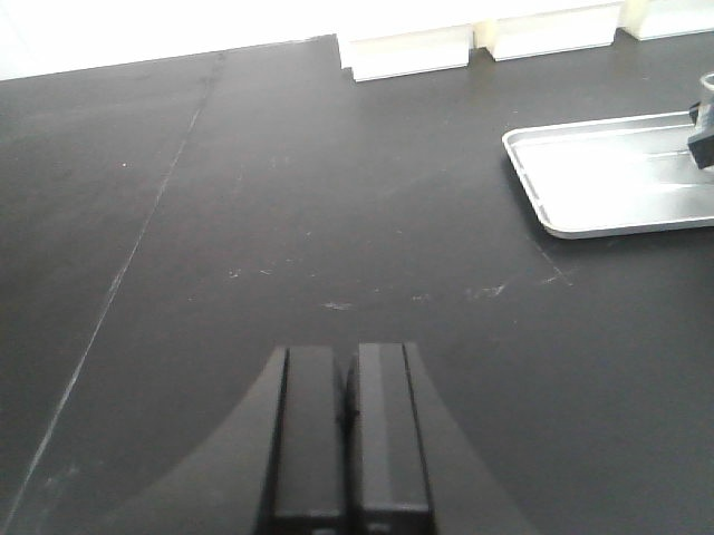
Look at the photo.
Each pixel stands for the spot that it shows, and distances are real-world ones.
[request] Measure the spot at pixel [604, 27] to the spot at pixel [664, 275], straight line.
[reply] 37.7 cm
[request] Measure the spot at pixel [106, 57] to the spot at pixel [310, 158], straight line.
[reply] 48.5 cm
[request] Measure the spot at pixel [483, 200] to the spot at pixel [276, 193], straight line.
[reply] 16.2 cm
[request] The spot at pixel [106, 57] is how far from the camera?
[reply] 79.8 cm
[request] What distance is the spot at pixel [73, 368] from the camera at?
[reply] 31.5 cm
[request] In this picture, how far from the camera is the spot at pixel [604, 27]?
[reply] 57.9 cm
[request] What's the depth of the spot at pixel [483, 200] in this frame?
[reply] 39.3 cm
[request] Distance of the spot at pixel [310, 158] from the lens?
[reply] 48.2 cm
